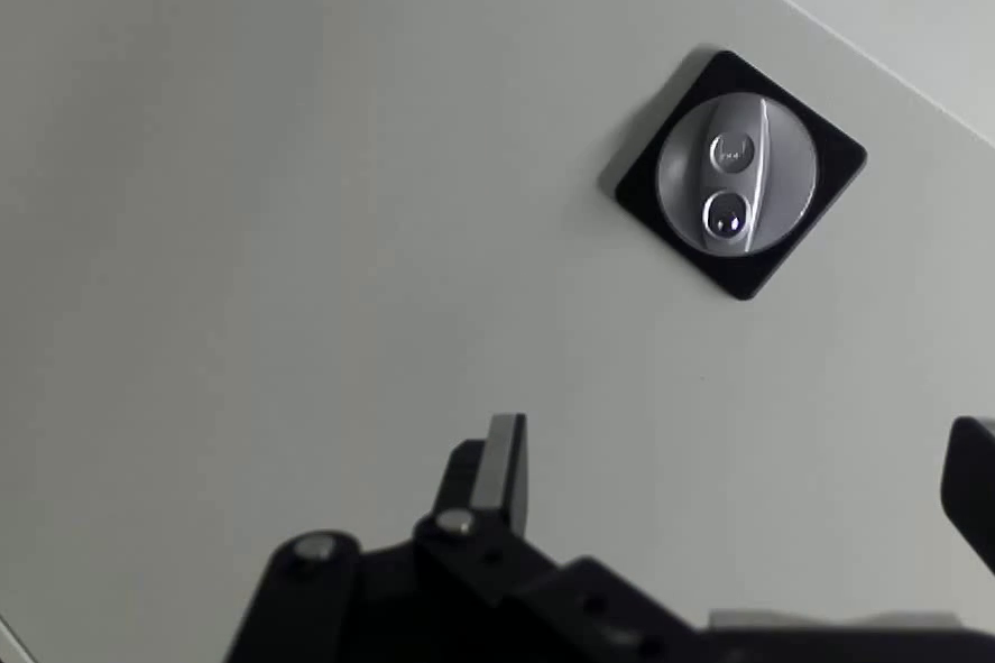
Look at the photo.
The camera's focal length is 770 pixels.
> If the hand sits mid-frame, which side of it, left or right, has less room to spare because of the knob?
right
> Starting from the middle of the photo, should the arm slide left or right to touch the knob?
right
